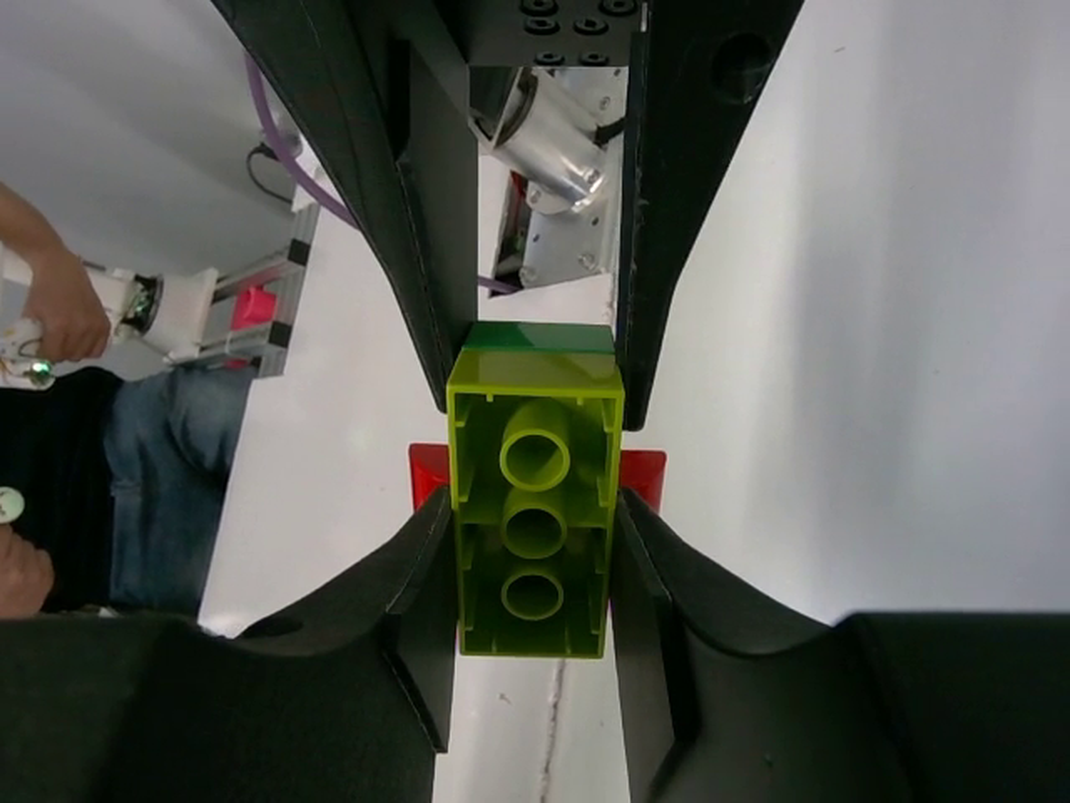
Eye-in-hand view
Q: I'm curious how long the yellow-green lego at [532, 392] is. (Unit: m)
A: 0.072 meters.
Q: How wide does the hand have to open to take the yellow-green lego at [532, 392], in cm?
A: 3.1 centimeters.
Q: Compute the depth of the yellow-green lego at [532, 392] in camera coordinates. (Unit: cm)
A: 11.7 centimeters.
